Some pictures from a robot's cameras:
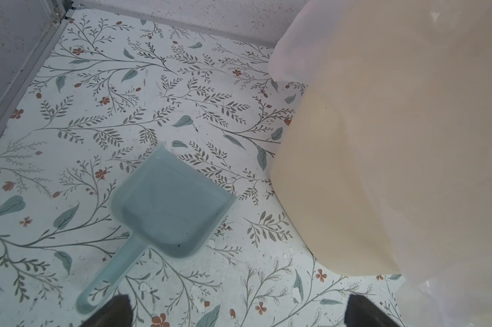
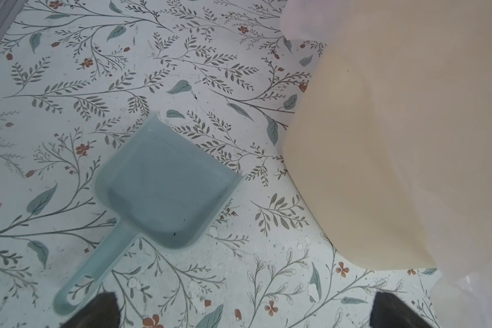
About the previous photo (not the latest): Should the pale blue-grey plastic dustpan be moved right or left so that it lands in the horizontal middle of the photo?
right
